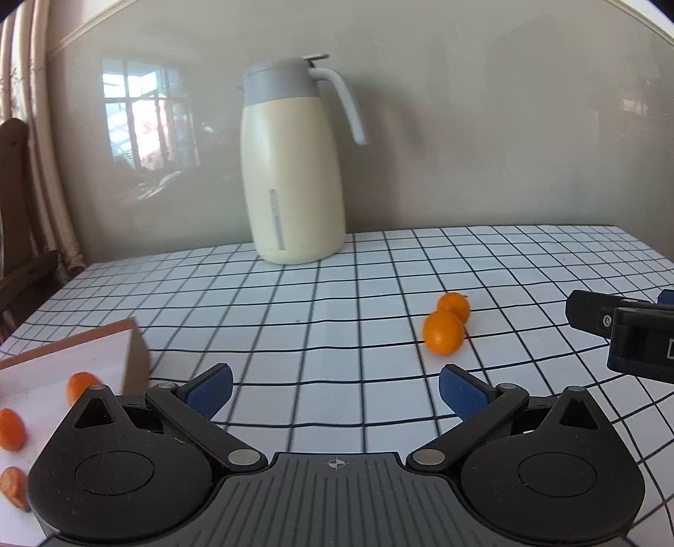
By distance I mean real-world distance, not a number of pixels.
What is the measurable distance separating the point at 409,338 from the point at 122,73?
67.6 centimetres

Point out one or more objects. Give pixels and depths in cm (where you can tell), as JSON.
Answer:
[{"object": "tall cream thermos jug", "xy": [295, 168], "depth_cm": 36.0}, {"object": "wooden chair", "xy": [17, 211]}, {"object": "cardboard box", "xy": [84, 358], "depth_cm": 22.7}]

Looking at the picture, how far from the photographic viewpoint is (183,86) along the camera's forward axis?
0.418 meters

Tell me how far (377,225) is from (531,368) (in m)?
0.373

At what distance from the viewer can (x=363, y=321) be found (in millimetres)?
295

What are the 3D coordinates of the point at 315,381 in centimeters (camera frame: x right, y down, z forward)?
(-1.7, 6.8, 23.3)

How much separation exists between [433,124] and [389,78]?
0.341ft

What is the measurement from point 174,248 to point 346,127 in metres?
0.397

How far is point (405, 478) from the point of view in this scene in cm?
5.4

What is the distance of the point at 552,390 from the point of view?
0.614 feet

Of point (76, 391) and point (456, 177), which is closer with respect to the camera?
point (76, 391)

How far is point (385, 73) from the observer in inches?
16.11

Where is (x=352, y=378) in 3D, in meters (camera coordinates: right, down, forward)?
(0.011, 0.066, 0.232)

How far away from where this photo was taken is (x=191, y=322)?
1.041ft

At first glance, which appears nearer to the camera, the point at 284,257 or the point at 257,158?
the point at 257,158

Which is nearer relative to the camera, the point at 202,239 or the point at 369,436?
the point at 369,436

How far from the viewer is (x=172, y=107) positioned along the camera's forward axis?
17.12 inches

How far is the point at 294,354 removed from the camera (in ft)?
0.858
